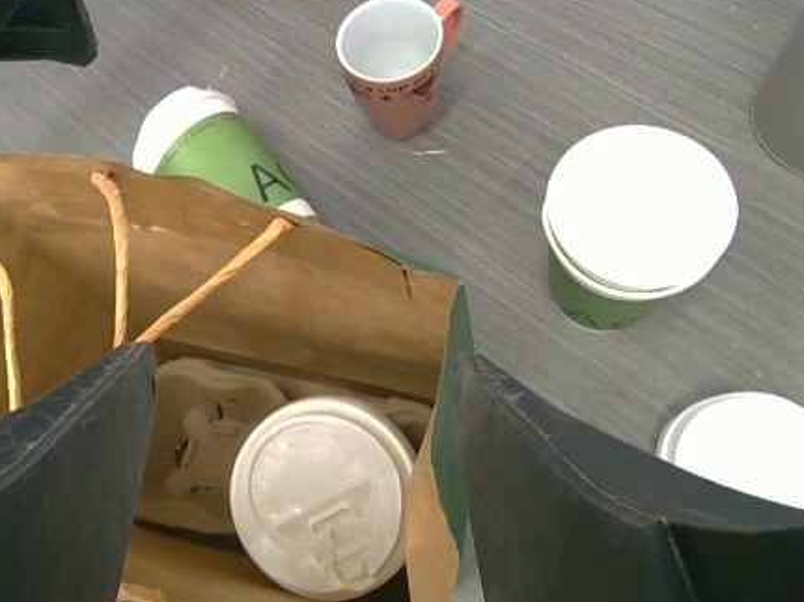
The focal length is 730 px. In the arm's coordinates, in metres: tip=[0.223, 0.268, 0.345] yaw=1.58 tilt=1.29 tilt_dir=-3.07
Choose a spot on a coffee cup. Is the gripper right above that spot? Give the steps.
Coffee cup: pixel (394, 43)
Spot straight below the gripper: (392, 492)
Error right in the picture ≈ 0.004 m
Error up in the picture ≈ 0.309 m
Picture right, in the arm's axes = (cos(yaw), sin(yaw)) = (cos(1.58), sin(1.58)) = (-0.009, 1.000)
Picture up, in the arm's axes = (-sin(yaw), cos(yaw)) = (-1.000, -0.009)
Move = error right · picture right + error up · picture up = 0.004 · (-0.009, 1.000) + 0.309 · (-1.000, -0.009) = (-0.309, 0.001) m
Goal = tip + move = (0.223, 0.268) + (-0.309, 0.001) = (-0.086, 0.269) m
Distance to move = √((-0.309)² + 0.001²) = 0.309 m
Lined up (within 0.02 m)? 0.309 ≥ 0.02, so no
